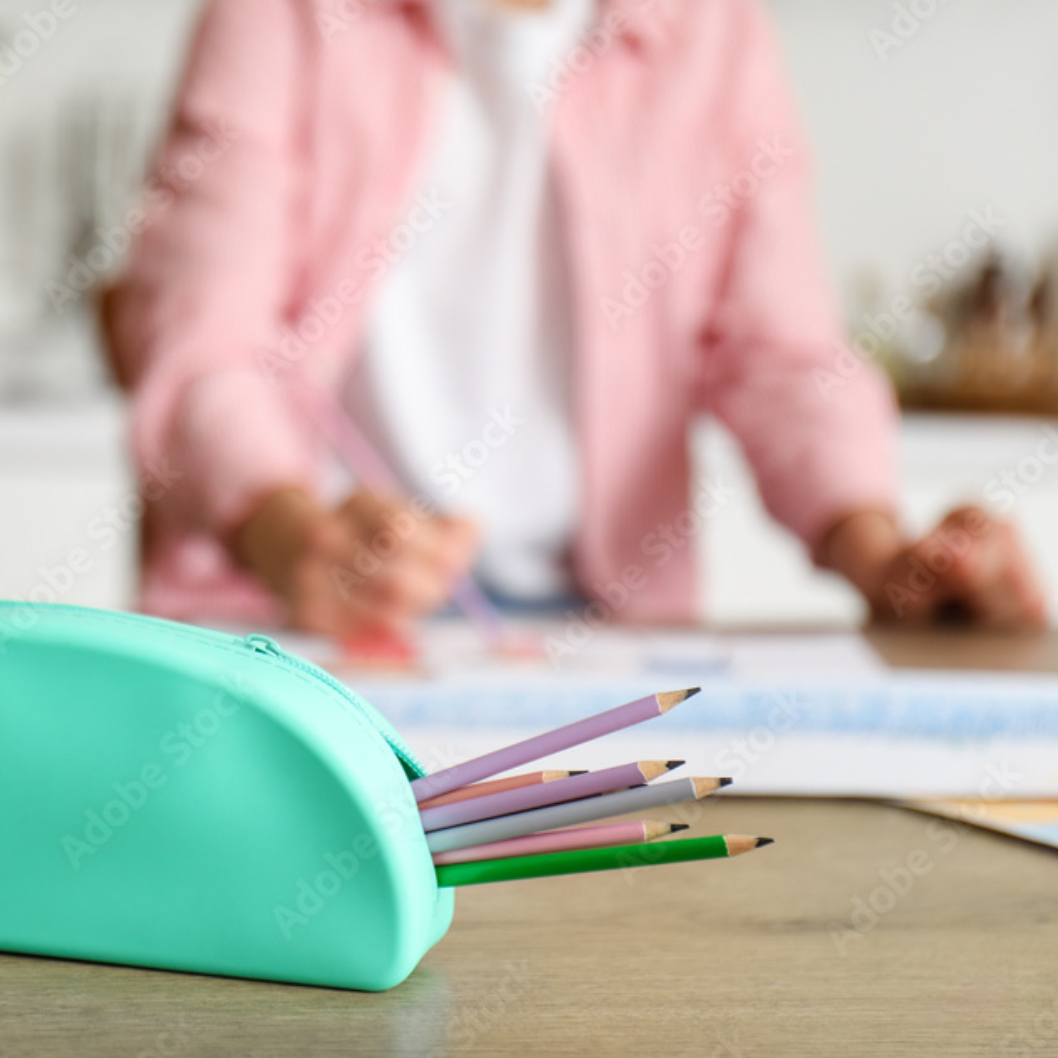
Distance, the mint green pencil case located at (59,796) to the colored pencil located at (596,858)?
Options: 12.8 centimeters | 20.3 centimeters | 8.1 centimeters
12.8 centimeters
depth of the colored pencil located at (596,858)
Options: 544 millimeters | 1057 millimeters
544 millimeters
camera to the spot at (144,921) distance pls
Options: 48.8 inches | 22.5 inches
22.5 inches
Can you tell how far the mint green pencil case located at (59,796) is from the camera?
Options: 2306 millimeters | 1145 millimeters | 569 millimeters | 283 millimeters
569 millimeters
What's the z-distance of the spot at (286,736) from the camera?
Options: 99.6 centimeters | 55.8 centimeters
55.8 centimeters
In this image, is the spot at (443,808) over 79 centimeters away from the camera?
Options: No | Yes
No
